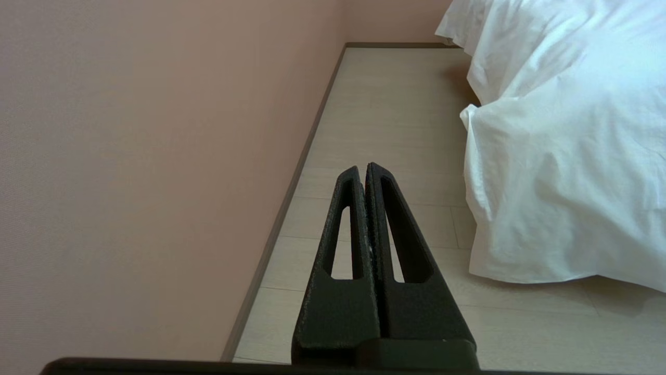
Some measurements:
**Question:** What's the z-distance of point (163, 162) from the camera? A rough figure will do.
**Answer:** ~0.49m.

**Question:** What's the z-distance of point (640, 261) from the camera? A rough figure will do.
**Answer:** ~0.68m.

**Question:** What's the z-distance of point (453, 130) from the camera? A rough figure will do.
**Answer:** ~1.63m.

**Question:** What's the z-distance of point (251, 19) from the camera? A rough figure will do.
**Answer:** ~0.78m.

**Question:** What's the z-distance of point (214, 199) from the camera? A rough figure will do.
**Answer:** ~0.66m.

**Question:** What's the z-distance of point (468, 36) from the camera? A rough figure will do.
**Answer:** ~1.55m.

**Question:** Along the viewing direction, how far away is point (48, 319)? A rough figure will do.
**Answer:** ~0.33m.

